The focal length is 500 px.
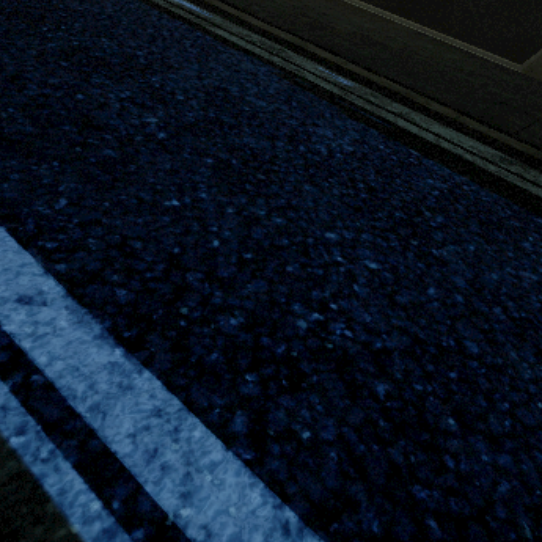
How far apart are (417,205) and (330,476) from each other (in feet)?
5.29

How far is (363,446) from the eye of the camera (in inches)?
48.6

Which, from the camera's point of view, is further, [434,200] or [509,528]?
[434,200]

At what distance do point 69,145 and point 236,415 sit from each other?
4.31ft

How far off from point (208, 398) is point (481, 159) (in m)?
2.89

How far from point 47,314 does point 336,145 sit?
1.95 m

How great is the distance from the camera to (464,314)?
179 centimetres

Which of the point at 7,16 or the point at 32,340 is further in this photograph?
the point at 7,16

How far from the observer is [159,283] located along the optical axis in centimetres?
147

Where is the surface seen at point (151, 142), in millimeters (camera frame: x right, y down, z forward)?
(-521, -574, 2161)

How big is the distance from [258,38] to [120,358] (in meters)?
4.01

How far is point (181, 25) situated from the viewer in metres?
4.00

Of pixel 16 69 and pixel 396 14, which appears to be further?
pixel 396 14

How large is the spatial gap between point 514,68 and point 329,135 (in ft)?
21.9

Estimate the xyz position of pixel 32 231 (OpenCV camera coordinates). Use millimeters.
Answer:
(-698, -125, 1492)

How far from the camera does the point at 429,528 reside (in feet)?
3.68

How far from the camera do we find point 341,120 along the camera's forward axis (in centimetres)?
319

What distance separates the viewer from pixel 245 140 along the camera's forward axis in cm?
247

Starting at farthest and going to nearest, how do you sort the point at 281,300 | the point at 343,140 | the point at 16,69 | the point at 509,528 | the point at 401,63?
the point at 401,63, the point at 343,140, the point at 16,69, the point at 281,300, the point at 509,528

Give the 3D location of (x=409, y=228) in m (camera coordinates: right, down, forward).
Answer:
(0.62, -0.20, 2.21)

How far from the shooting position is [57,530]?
927 mm

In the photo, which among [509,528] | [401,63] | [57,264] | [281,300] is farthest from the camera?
[401,63]

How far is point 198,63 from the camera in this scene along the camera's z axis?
329 centimetres
